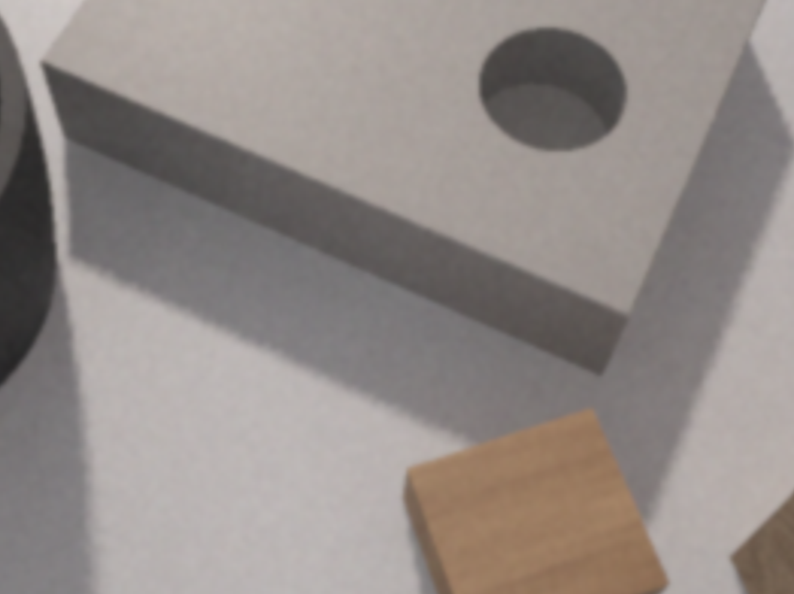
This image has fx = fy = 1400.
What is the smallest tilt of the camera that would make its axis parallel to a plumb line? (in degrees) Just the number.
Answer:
25
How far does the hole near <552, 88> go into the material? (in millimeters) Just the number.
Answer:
22
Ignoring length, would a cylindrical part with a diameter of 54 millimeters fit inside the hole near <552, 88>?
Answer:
No
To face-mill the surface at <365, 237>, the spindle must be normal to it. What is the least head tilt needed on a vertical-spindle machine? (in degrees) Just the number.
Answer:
90
